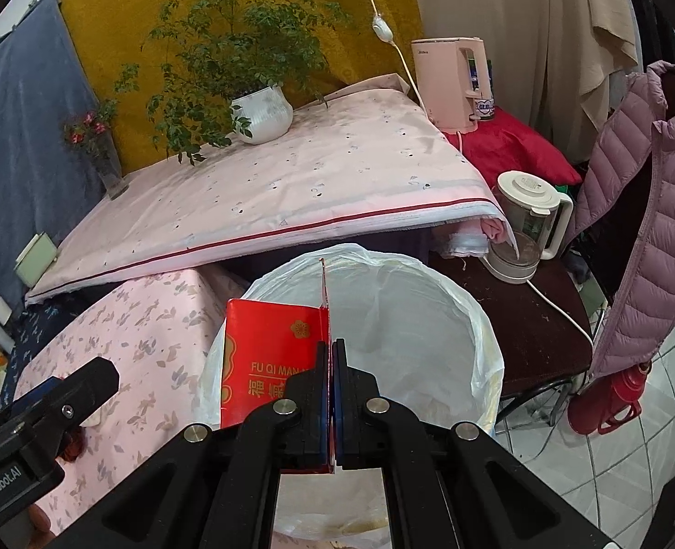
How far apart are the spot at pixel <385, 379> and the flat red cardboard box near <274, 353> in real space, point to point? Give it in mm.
approx. 292 millimeters
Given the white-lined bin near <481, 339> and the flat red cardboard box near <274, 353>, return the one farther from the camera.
the white-lined bin
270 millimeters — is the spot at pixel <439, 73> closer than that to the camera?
no
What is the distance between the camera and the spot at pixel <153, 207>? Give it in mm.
approx. 558 millimeters
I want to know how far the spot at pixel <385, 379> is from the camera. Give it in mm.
approx. 387 millimeters
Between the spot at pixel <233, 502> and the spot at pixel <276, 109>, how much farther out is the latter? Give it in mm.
approx. 561 millimeters
